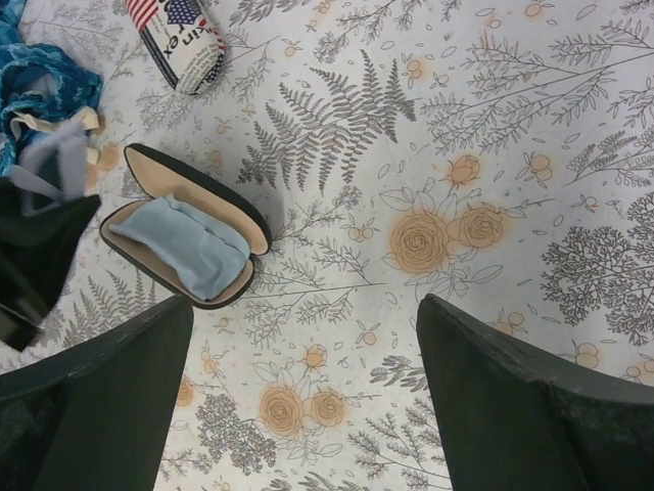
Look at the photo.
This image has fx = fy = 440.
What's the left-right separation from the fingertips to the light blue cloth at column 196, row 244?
91 mm to the left or so.
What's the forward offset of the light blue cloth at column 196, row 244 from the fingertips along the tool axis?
162 mm or so.
